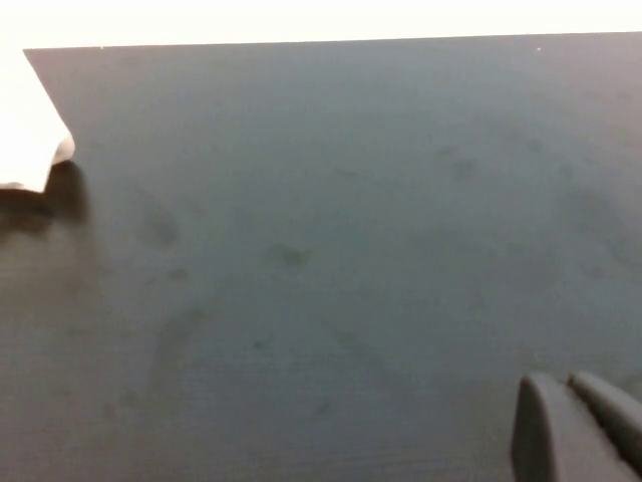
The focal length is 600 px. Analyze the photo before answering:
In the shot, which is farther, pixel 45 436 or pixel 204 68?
pixel 204 68

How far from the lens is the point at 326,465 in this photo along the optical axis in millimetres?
254

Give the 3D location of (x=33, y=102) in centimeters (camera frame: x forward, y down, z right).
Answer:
(38.1, -9.1, -17.4)

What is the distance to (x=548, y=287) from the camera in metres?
0.333

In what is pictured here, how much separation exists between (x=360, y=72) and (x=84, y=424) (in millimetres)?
358

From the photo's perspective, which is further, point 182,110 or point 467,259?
point 182,110

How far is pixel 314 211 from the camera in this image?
1.217ft

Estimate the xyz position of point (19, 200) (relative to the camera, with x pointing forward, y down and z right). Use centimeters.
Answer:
(36.4, -2.8, -17.5)

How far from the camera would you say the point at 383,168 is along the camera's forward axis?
1.336 feet

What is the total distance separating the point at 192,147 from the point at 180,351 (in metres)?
0.174

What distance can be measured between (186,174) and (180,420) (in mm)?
179

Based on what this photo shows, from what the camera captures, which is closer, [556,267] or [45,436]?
[45,436]

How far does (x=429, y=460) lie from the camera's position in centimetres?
25.8

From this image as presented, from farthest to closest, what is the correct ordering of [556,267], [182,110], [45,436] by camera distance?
1. [182,110]
2. [556,267]
3. [45,436]

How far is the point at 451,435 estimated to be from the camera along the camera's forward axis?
0.267 metres

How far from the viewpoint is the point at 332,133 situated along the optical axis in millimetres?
436

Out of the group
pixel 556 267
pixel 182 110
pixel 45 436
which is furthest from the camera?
pixel 182 110

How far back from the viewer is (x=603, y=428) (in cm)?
9.2

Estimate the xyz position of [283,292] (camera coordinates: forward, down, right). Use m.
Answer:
(0.321, 0.024, -0.016)

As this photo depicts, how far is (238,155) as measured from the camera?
41.1 cm

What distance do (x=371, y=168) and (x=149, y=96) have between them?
183 millimetres

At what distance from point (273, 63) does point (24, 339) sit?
316 mm

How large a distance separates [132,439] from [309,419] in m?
0.076
